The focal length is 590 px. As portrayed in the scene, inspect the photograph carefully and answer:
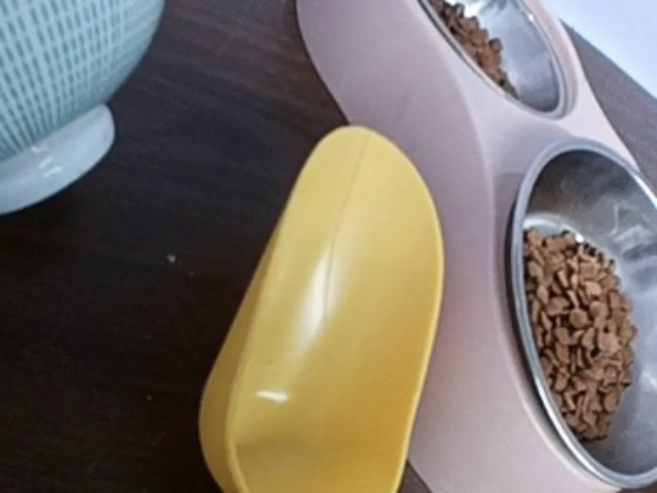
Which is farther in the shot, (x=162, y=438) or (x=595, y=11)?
(x=595, y=11)

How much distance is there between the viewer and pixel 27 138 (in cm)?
11.0

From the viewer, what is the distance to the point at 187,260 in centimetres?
18.6

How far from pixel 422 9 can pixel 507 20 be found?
0.105 m

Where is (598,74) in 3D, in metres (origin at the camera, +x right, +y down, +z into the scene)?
(0.228, -0.148, 0.449)

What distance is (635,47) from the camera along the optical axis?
0.502 m

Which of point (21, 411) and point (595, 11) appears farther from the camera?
point (595, 11)

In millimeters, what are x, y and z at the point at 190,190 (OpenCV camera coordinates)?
(-47, -19, 196)

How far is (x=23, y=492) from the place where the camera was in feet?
0.436

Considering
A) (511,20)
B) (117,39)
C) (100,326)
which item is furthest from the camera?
(511,20)

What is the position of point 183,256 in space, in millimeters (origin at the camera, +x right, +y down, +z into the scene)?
(-47, 3, 186)

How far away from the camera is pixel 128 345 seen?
165mm

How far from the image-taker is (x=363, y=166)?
16.6cm

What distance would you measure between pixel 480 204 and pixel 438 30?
7.7 cm

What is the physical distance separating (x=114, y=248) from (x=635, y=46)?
1.731 ft

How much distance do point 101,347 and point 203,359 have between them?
3.2cm

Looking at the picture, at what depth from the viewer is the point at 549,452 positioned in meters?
0.177

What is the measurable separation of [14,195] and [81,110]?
2.9 cm

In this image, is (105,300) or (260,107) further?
(260,107)

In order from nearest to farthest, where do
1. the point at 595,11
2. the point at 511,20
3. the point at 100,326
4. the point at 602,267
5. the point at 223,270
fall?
the point at 100,326 → the point at 223,270 → the point at 602,267 → the point at 511,20 → the point at 595,11

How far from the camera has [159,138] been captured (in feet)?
0.648

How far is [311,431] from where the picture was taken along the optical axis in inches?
5.65

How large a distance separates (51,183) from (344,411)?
9.5 centimetres
